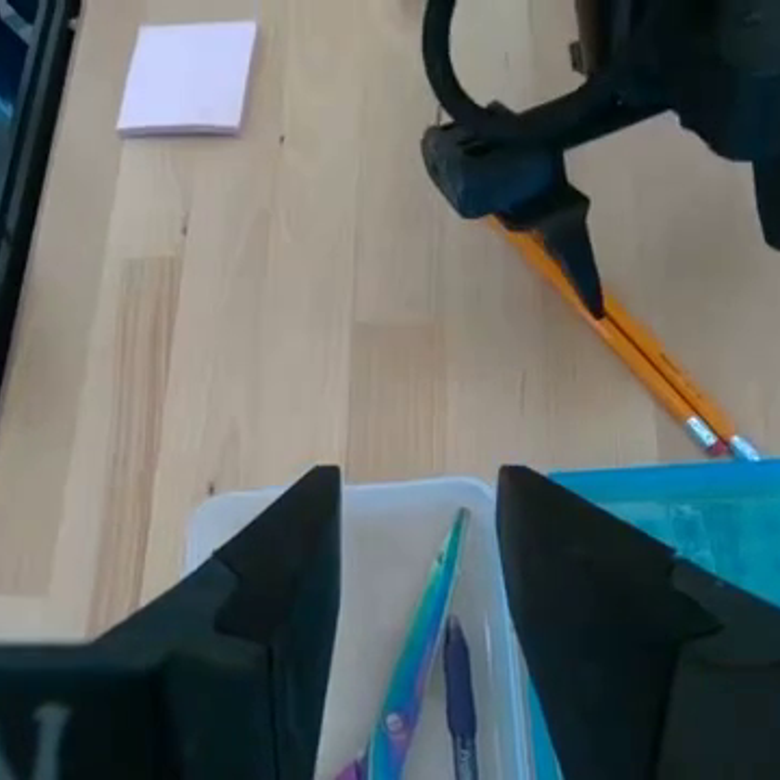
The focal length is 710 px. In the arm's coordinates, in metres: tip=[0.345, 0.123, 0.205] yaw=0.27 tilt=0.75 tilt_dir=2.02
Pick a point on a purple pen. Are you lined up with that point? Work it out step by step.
Purple pen: at (462, 716)
Where the gripper would land if lowered straight down: (452, 612)
Offset right in the picture ≈ 0.002 m
Offset up in the picture ≈ -0.041 m
Picture right, in the arm's axes = (cos(yaw), sin(yaw)) = (cos(0.27), sin(0.27)) = (0.964, 0.267)
Picture up, in the arm's axes = (-sin(yaw), cos(yaw)) = (-0.267, 0.964)
Move = offset right × picture right + offset up × picture up = 0.002 × (0.964, 0.267) + (-0.041) × (-0.267, 0.964) = (0.013, -0.039) m
Goal = tip + move = (0.345, 0.123) + (0.013, -0.039) = (0.358, 0.084) m
Distance to move = √(0.013² + (-0.039)²) = 0.041 m
Lined up (within 0.02 m)? 0.041 ≥ 0.02, so no
